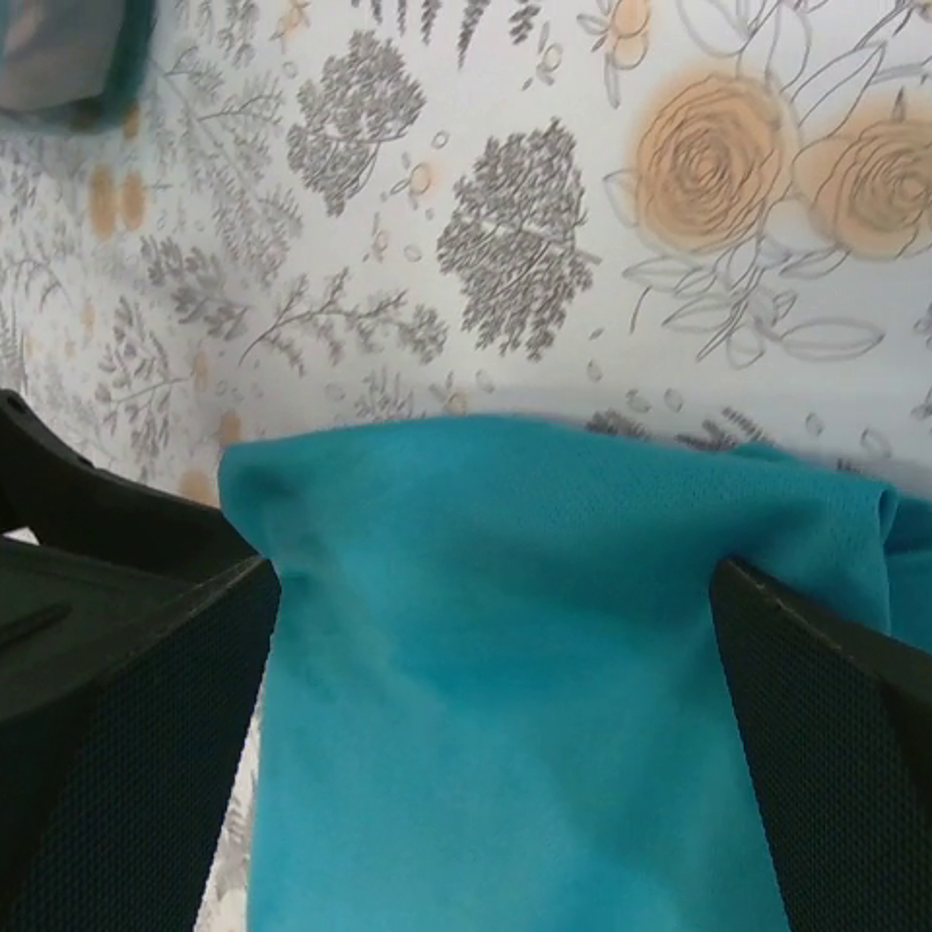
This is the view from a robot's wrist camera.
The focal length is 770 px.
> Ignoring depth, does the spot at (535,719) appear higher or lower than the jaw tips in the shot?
The spot at (535,719) is lower in the shot.
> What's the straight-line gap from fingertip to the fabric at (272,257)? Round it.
The fabric at (272,257) is 20cm away.
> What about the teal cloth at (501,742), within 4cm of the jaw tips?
No
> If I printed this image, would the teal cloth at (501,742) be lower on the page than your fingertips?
Yes.
